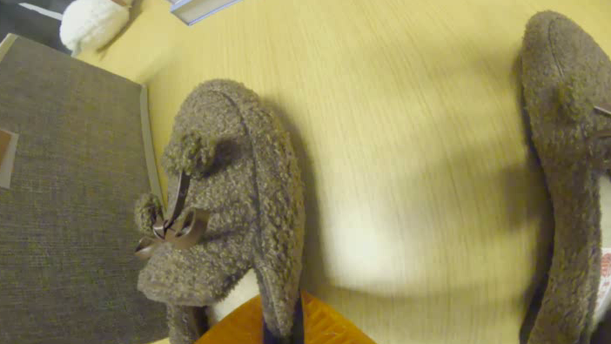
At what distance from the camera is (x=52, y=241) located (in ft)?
0.366

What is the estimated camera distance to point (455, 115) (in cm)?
15.8

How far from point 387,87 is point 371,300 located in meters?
0.152

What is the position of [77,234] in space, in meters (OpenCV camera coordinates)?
(-0.141, 0.042, 0.130)

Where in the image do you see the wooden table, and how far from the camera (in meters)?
[409,153], 0.162 meters

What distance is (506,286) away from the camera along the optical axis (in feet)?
0.412

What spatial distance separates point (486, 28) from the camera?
162mm

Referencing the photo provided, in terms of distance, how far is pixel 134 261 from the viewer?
0.537 feet

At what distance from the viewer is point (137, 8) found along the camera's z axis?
353mm

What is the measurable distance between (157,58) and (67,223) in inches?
9.21

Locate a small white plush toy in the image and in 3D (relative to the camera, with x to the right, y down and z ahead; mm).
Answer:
(96, 15), at (-309, -286, 278)

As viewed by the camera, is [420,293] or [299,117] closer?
[420,293]

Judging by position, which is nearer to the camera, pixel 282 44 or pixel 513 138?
pixel 513 138

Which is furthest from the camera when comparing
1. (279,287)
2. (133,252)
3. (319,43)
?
(319,43)

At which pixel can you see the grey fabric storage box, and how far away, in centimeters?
(57, 214), 12.2 centimeters

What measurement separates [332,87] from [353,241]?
0.116m

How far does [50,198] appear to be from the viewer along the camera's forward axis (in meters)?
0.121

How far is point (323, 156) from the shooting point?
0.176m

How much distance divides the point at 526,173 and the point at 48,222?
289 millimetres

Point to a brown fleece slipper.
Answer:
(223, 205)

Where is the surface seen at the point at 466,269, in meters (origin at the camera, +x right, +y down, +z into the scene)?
(0.093, 0.062, 0.136)
